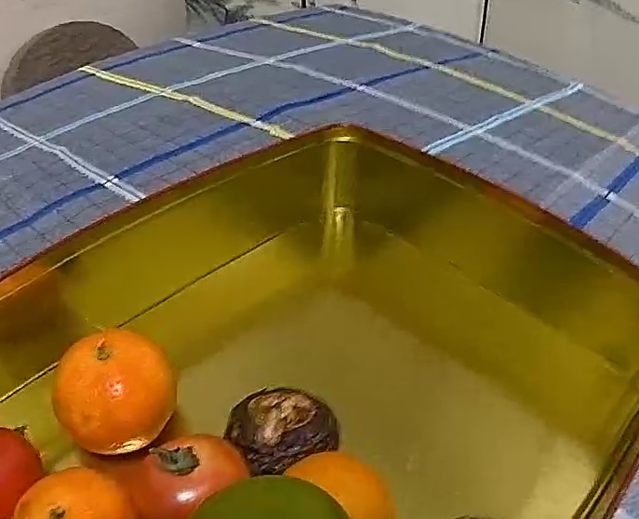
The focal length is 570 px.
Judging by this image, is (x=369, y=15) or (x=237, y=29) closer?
(x=237, y=29)

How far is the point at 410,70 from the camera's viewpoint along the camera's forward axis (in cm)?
49.4

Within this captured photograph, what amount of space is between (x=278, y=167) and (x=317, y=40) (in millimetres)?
367

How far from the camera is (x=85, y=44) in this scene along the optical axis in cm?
148.2

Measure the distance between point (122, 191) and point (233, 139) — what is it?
0.272ft

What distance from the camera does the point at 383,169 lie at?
0.258 m

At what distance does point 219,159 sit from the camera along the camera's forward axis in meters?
0.335

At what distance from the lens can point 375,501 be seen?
0.131m

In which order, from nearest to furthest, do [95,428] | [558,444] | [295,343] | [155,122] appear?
[95,428] < [558,444] < [295,343] < [155,122]

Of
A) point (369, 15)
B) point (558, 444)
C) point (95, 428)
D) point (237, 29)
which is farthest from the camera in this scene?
point (369, 15)

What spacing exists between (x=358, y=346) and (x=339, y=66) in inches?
13.55

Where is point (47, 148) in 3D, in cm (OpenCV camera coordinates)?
(-18.1, -8.4, 35.7)

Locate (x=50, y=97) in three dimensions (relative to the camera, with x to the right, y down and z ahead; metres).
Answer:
(-0.223, -0.151, 0.443)

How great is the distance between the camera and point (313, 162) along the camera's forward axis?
257mm

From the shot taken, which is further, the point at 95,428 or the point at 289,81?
the point at 289,81

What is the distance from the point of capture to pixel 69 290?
18.9 cm

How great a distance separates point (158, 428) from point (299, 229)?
12.9 cm

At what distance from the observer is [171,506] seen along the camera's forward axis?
127 millimetres

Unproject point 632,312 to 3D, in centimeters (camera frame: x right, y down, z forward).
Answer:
(11.8, 1.4, 19.4)

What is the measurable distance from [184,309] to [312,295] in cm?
5.2

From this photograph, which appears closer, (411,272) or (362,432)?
(362,432)

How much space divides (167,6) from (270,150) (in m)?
1.710

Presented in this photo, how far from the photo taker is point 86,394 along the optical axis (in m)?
0.155
